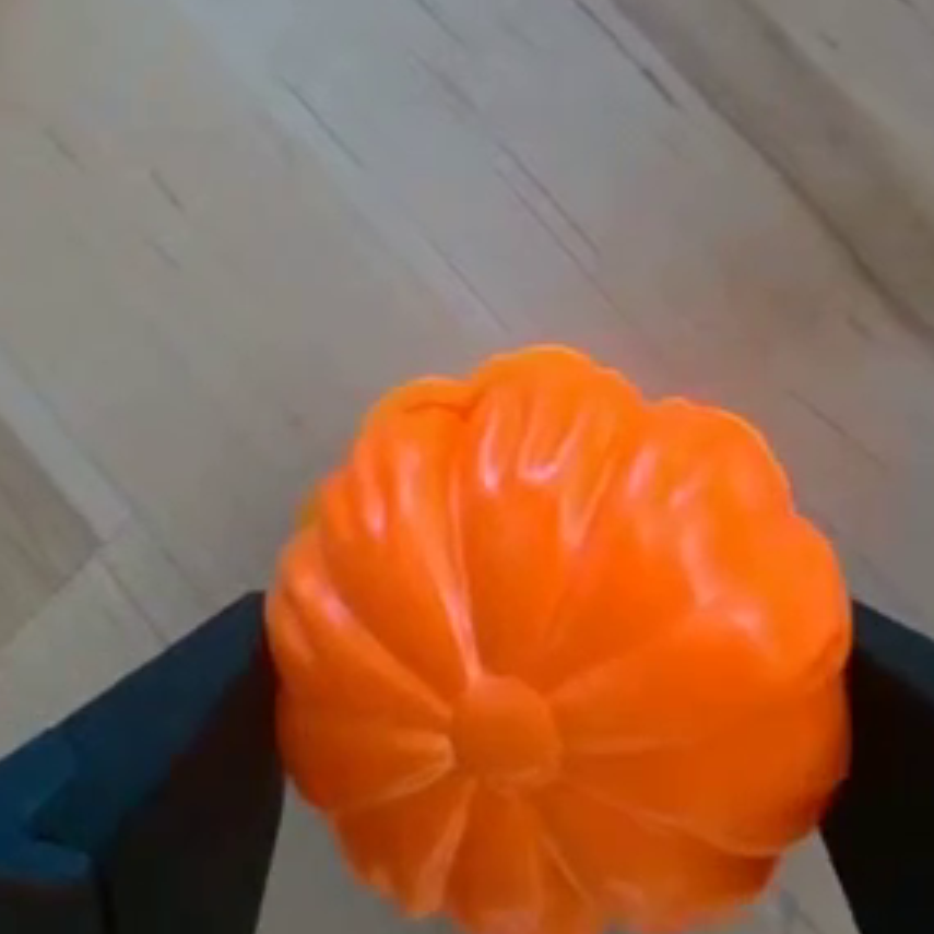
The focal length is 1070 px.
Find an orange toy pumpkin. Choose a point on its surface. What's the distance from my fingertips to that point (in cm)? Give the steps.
Where the fingertips would meet: at (545, 636), depth ≈ 10.9 cm
Orange toy pumpkin: at (555, 696), depth ≈ 8.3 cm
Forward = object depth − fingertip depth = 8.3 − 10.9 = -2.6 cm
Right of the fingertips ≈ -0.2 cm
Down from the fingertips ≈ 0.0 cm
Straight-line distance = √(forward² + right² + down²) = √((-2.6)² + (-0.2)² + 0.0²) = 2.6 cm
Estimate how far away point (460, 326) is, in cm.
11.4
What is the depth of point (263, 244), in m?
0.119
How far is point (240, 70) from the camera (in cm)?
11.8
